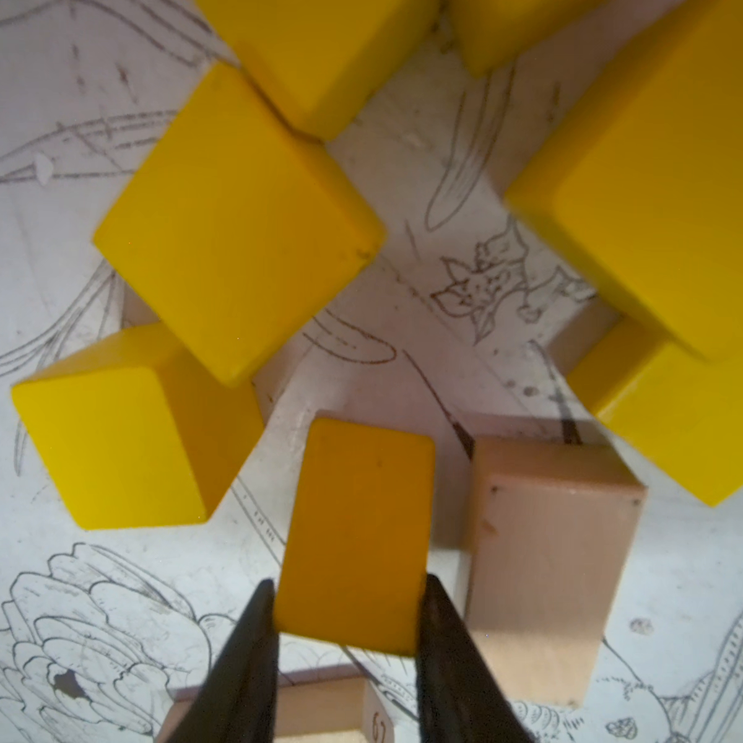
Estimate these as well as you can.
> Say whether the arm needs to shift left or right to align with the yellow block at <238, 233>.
left
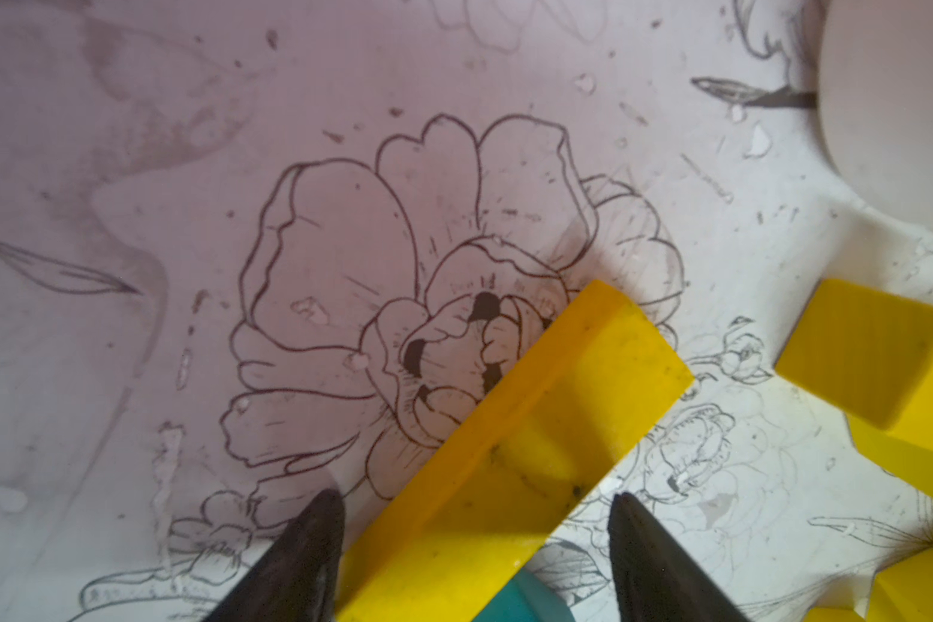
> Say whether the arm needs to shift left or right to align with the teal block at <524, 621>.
right
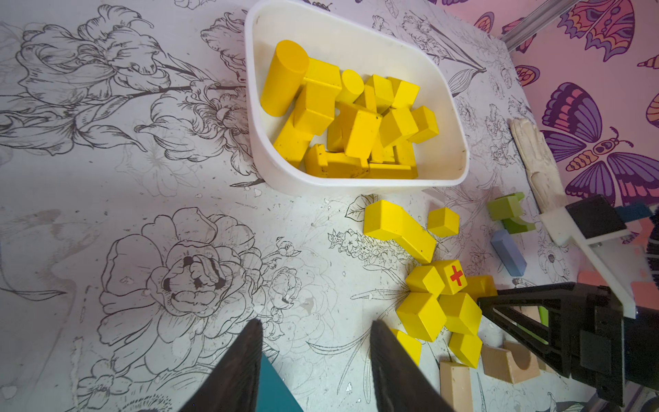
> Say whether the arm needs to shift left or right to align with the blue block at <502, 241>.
right
